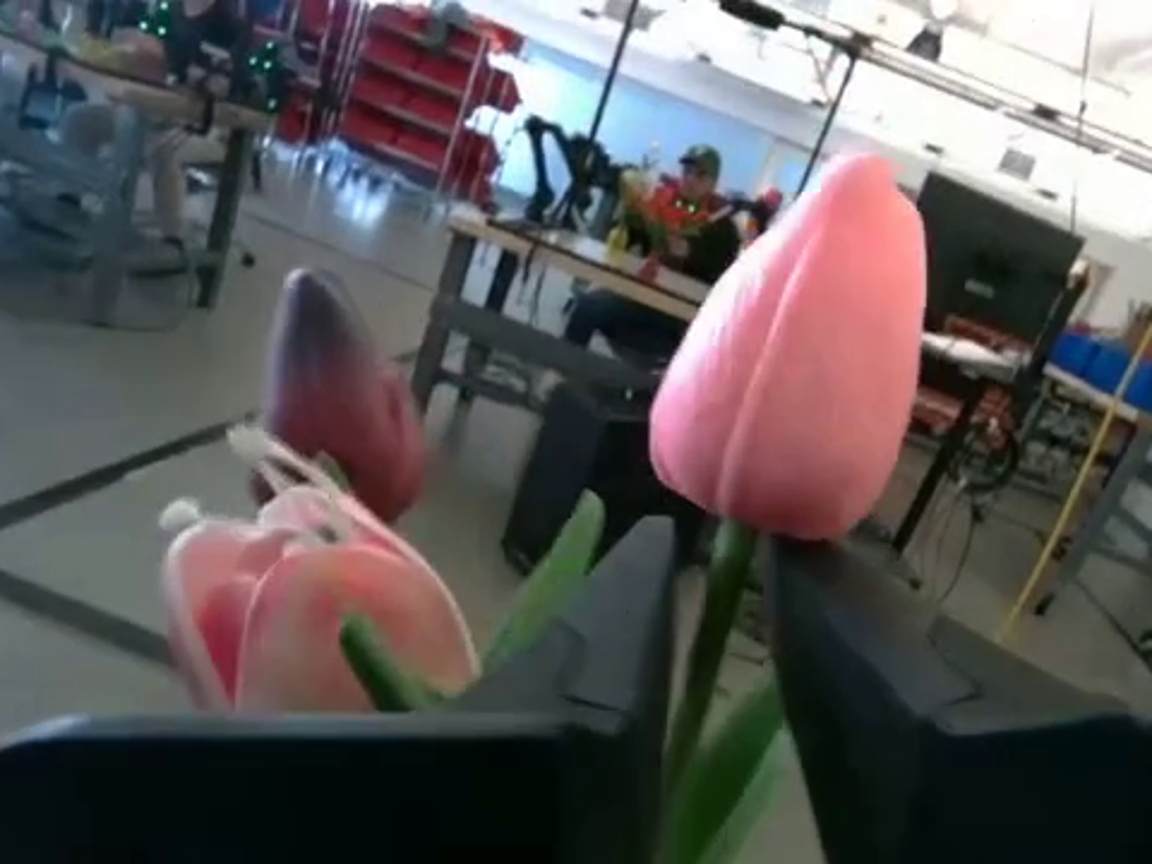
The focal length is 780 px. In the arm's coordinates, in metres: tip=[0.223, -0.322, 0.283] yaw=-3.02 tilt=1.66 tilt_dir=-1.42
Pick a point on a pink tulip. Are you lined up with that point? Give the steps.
Pink tulip: at (800, 361)
Going straight down, the gripper lands at: (738, 556)
Gap right in the image ≈ -0.005 m, after correcting for the viewing angle (in raw pixels, the point is right of the landing spot)
Gap up in the image ≈ -0.011 m, after correcting for the viewing angle (in raw pixels, the point is above the landing spot)
Image right, in the arm's axes = (cos(yaw), sin(yaw)) = (cos(-3.02), sin(-3.02)) = (-0.993, -0.121)
Image up, in the arm's axes = (-sin(yaw), cos(yaw)) = (0.121, -0.993)
Move = gap right × image right + gap up × image up = -0.005 × (-0.993, -0.121) + (-0.011) × (0.121, -0.993) = (0.004, 0.012) m
Goal = tip + move = (0.223, -0.322) + (0.004, 0.012) = (0.227, -0.310) m
Length of the move = √(0.004² + 0.012²) = 0.013 m
Lined up (within 0.02 m)? 0.013 < 0.02, so yes
